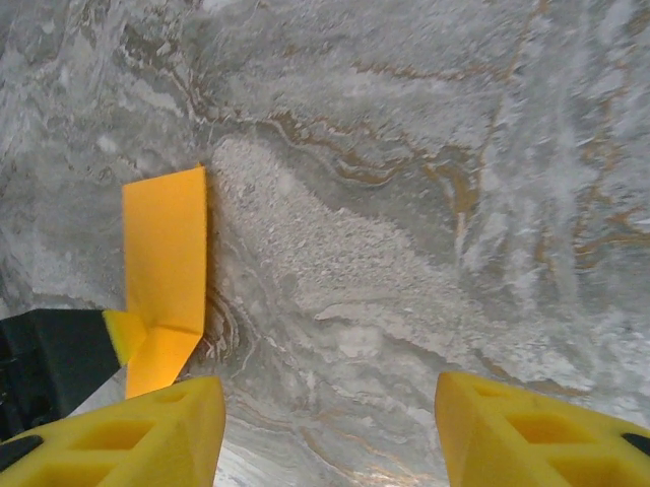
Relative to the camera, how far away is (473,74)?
0.536 feet

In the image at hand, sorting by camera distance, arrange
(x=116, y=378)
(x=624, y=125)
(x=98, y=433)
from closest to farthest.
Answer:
(x=98, y=433) < (x=624, y=125) < (x=116, y=378)

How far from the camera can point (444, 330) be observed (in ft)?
0.553

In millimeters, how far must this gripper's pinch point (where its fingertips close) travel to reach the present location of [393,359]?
95

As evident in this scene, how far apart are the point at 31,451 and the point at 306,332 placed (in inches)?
6.06

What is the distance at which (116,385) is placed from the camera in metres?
0.314

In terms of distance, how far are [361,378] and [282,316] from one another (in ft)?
0.181

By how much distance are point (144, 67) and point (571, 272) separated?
311mm

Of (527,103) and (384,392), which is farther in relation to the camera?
(384,392)

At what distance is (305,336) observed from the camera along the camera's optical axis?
0.688ft

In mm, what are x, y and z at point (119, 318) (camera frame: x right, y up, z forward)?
(-125, -45, 238)

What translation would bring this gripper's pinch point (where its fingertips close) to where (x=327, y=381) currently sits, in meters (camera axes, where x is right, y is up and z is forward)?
(0.000, -0.035, 0.108)

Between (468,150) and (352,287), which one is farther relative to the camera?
(352,287)

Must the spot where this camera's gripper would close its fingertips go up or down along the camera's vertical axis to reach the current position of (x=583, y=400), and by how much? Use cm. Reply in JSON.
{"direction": "down", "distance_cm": 2.1}

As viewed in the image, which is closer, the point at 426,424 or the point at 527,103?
the point at 527,103

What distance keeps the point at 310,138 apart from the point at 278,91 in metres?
0.037

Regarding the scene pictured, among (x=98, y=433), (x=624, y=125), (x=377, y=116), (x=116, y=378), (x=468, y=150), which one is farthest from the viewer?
(x=116, y=378)

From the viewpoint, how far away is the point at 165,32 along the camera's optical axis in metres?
0.285

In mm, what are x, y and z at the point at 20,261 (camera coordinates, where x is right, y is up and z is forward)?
(-331, -19, 425)

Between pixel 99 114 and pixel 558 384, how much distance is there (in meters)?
0.377

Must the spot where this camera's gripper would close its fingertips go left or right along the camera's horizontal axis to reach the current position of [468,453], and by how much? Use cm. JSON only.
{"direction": "right", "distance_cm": 2.6}

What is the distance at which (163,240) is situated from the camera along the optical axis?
0.274m

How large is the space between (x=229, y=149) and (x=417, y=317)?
152 millimetres

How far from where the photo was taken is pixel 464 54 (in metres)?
0.166

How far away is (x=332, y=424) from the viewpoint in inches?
7.84

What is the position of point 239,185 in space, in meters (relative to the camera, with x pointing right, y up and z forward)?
(-0.053, 0.036, 0.240)

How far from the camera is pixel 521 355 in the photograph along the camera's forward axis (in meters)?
0.152
